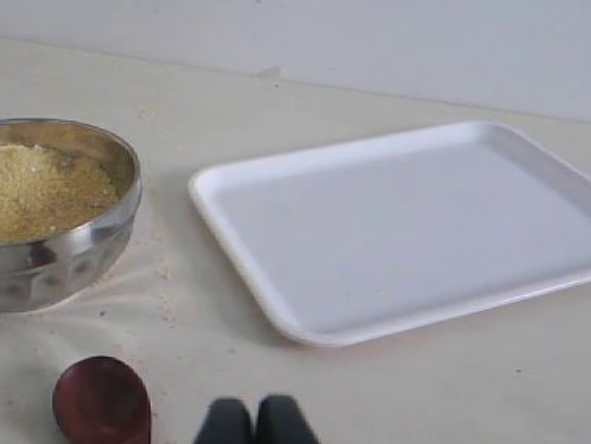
dist the surface at column 78, row 375 to the surface at column 306, row 162? Reply in plain English.
As the crow flies, the surface at column 78, row 375 to the surface at column 306, row 162 is 25.5cm.

What's the range from the camera to the surface at column 78, row 375? Reply in plain English.
The depth of the surface at column 78, row 375 is 36.0cm.

How far does the surface at column 387, row 279 sit from the surface at column 159, row 314? Reply in plain English.
Taking depth into account, the surface at column 159, row 314 and the surface at column 387, row 279 are 13.2cm apart.

Let me know whether the surface at column 306, row 162 is farther from the camera than 86cm.
no

Tell me how far into the scene the surface at column 292, row 22 sits, measured from the camera. Reply in plain English.
Seen from the camera, the surface at column 292, row 22 lies at a depth of 67.7cm.

distance from camera to the surface at column 387, row 279? Reply in plain English.
Along the camera's viewing axis, the surface at column 387, row 279 is 45.2cm out.

